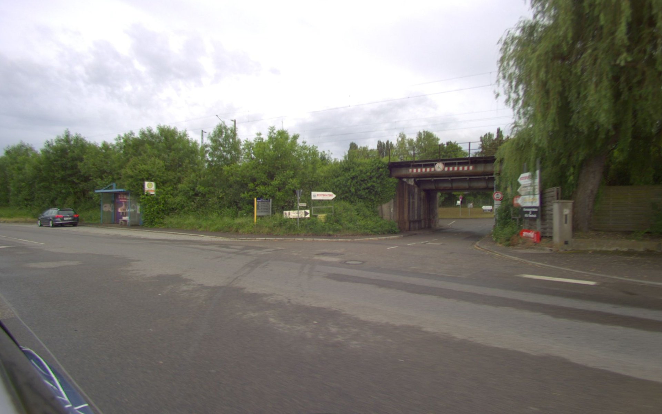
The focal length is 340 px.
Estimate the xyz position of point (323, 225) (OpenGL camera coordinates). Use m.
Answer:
(-0.11, -1.19, -21.11)

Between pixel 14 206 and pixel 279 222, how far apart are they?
140 feet

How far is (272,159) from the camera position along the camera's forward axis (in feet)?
73.9

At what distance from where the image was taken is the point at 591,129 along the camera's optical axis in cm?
1166

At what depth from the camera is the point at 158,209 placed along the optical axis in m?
25.8

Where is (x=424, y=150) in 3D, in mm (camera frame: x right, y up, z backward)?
(19951, 10784, -69204)

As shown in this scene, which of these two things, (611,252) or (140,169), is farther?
(140,169)

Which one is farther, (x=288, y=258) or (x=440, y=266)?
(x=288, y=258)

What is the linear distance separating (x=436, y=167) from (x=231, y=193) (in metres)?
15.3

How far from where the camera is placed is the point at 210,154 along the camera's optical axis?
24089 mm

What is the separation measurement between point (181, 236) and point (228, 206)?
5.80 meters

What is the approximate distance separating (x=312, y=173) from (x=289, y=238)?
6331mm

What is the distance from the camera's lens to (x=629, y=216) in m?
13.7

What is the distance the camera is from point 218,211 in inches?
953

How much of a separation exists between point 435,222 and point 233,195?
2624 centimetres

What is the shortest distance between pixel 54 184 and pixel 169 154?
16021 mm

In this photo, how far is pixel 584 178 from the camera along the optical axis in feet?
43.4

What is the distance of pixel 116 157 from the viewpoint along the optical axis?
99.5 feet

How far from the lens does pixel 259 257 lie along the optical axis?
10.5 m

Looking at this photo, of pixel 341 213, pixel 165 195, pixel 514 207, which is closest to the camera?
pixel 514 207

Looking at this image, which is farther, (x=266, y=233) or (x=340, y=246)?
(x=266, y=233)

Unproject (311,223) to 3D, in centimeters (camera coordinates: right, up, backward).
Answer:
(-88, -104, -2090)

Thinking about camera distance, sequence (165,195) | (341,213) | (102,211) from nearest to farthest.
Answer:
(341,213), (165,195), (102,211)
